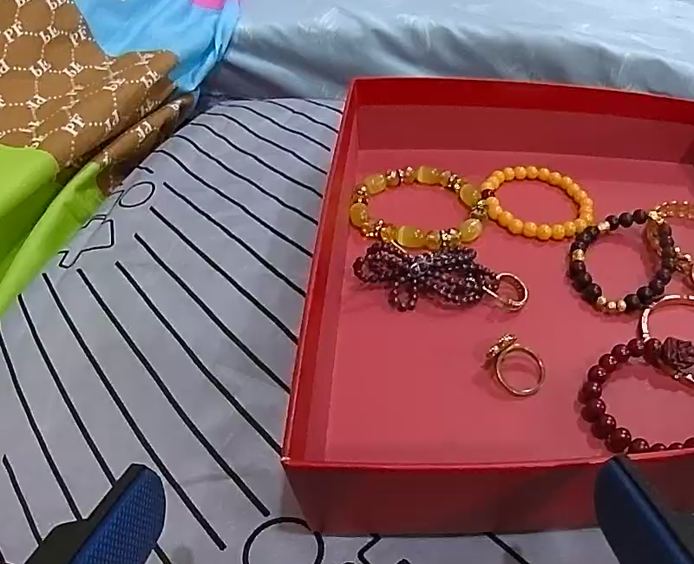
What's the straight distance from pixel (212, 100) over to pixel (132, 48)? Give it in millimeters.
That's roughly 109 mm.
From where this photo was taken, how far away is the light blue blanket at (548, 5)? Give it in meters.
Approximately 0.471 m.
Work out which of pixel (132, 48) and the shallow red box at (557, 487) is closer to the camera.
The shallow red box at (557, 487), it seems.
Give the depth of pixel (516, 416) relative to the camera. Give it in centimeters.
I'd estimate 18.1 cm.
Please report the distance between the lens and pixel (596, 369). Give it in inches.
Close to 7.2 in.
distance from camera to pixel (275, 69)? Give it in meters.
0.458 m from the camera.
